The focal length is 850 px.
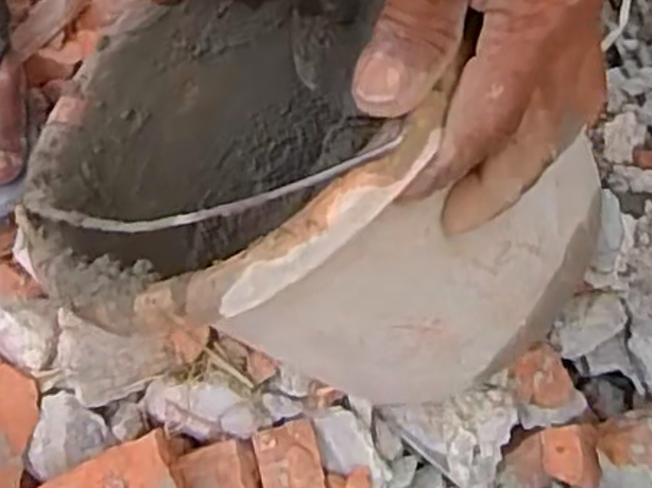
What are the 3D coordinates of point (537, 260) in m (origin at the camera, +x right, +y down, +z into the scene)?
(0.093, 0.007, 0.379)

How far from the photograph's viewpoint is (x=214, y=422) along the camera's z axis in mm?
545

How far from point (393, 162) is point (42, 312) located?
0.348 m

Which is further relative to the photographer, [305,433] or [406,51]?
[305,433]

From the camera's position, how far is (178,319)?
11.82 inches

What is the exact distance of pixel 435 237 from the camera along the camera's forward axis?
1.075 feet

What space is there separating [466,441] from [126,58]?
302 millimetres

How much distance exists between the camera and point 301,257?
0.277 meters

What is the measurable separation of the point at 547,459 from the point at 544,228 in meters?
0.232

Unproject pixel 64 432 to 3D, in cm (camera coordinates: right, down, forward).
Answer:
(-16.2, 11.7, 52.4)

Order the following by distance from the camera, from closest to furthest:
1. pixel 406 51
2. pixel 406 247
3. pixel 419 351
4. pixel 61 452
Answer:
pixel 406 51 → pixel 406 247 → pixel 419 351 → pixel 61 452

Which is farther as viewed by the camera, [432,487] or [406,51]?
[432,487]

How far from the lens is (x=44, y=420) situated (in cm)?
52.4

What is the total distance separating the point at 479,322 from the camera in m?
0.376

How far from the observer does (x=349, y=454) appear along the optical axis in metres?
0.540

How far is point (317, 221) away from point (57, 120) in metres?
0.240

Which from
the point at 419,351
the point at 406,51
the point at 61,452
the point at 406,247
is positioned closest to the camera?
the point at 406,51

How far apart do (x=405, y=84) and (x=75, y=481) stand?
1.050ft

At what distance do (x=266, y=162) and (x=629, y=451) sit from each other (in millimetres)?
274

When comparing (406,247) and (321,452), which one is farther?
(321,452)

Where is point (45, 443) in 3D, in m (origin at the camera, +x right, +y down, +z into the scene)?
(-0.173, 0.123, 0.520)

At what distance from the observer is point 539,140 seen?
28.3cm

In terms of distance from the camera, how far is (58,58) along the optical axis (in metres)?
0.591
